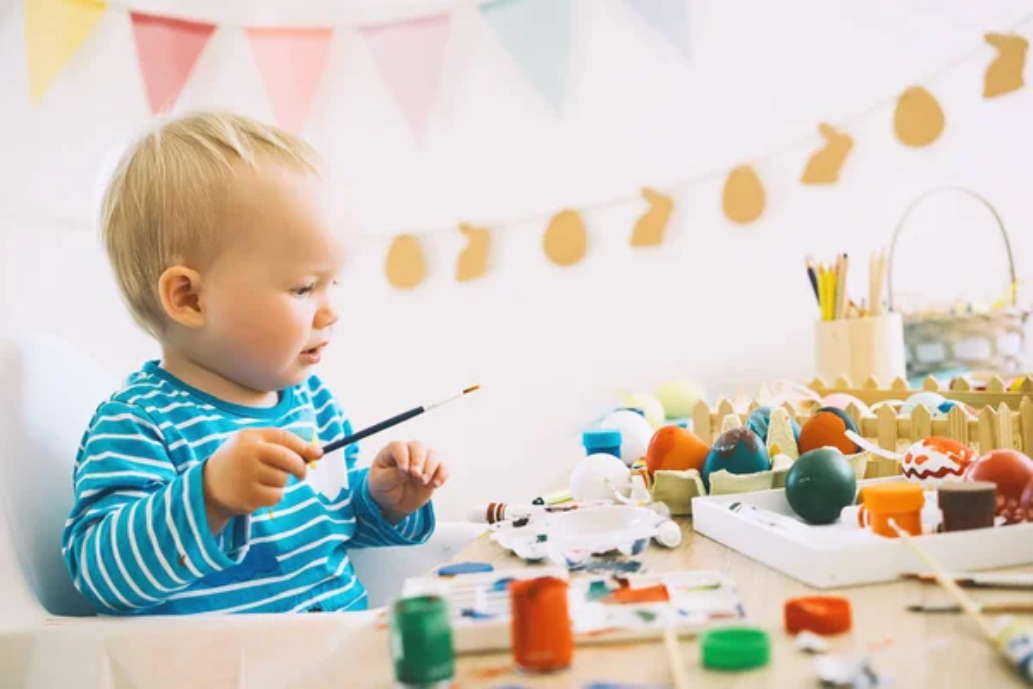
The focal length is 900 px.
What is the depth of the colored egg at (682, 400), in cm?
163.7
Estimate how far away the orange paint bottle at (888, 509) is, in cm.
58.1
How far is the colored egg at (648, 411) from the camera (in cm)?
150.8
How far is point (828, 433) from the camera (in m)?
0.845
